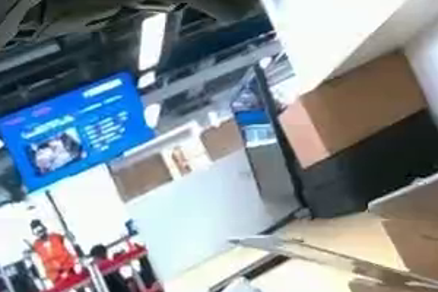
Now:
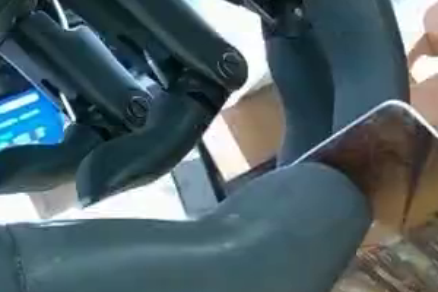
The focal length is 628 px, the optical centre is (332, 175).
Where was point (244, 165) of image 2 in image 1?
[325, 152]
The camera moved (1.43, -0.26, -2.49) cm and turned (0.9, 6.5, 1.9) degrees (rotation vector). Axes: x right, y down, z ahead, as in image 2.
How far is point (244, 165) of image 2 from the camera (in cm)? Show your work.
Same point in image 1: (325, 152)
Lens distortion: small
Without the rotation = (325, 152) rotated by (-0.9, -6.5, -1.9) degrees = (253, 163)
Shift in x = 253 - 244 = 9 px, too small to triangulate
Depth by eye: about 107.1 cm
